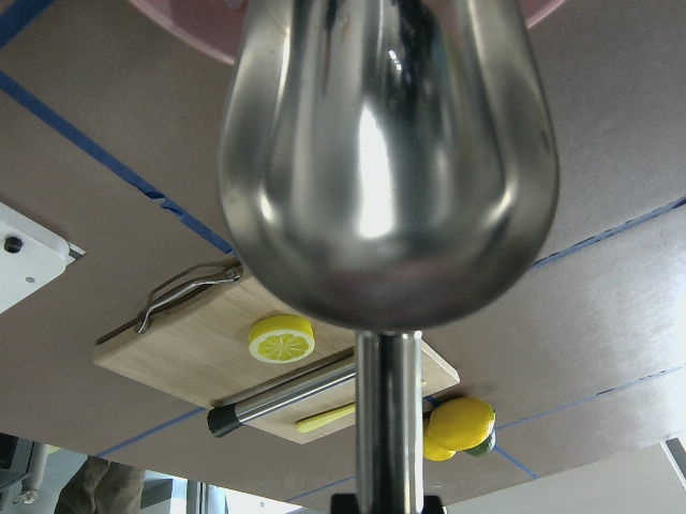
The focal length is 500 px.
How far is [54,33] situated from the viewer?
0.818ft

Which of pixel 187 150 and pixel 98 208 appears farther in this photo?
pixel 98 208

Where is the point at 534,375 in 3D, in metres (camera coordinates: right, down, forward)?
(0.253, 0.160, 0.659)

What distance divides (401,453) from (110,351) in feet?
1.30

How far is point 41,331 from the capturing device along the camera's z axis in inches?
17.08

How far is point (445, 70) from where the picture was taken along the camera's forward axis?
0.379ft

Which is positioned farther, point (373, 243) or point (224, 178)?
point (224, 178)

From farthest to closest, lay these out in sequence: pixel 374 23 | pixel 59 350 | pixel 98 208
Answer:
pixel 59 350 → pixel 98 208 → pixel 374 23

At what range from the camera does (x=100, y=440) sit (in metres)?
0.62

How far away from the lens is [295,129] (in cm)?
12.0

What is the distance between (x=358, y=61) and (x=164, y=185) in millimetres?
250

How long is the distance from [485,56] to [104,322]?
41.7 cm

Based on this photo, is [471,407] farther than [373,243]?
Yes

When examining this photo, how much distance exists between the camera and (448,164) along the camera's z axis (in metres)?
0.12

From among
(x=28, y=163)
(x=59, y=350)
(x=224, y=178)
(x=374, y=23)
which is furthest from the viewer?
(x=59, y=350)

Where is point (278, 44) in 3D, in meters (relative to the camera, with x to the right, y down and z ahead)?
(-0.016, -0.052, 0.123)

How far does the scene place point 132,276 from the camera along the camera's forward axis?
0.40m

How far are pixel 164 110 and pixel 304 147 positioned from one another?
20.6 cm

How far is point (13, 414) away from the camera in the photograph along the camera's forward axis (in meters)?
0.54

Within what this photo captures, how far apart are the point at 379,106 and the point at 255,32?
4.1 cm

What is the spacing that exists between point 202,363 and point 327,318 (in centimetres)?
38.2

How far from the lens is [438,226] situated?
11.5cm

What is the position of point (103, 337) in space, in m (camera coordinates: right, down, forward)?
(-0.222, 0.076, 0.456)
